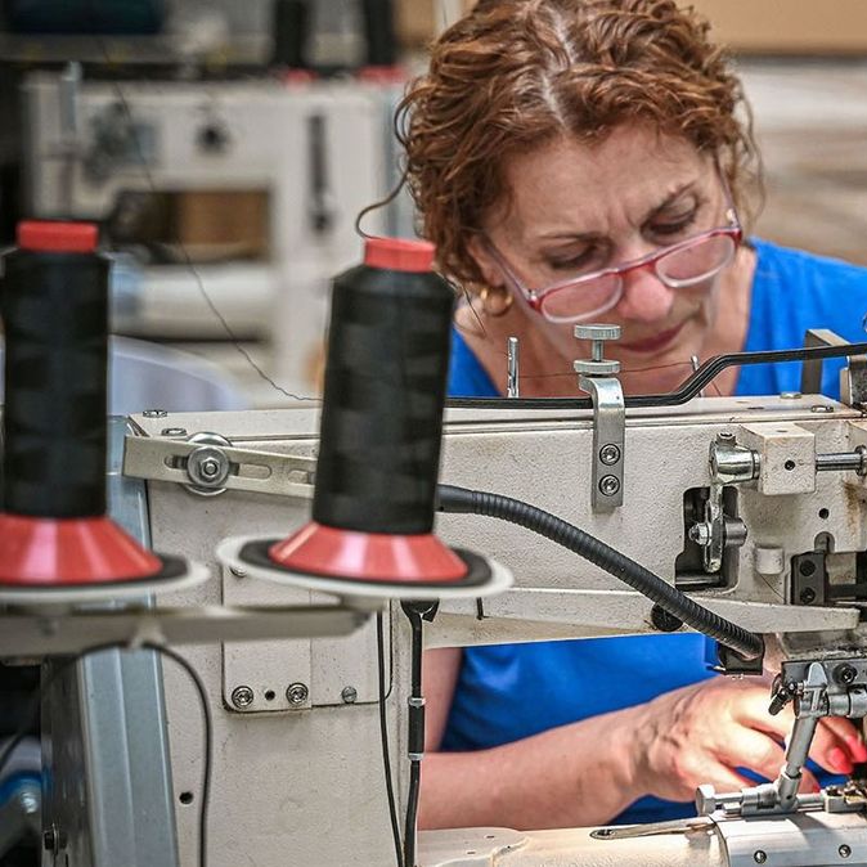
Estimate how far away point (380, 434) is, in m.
1.64
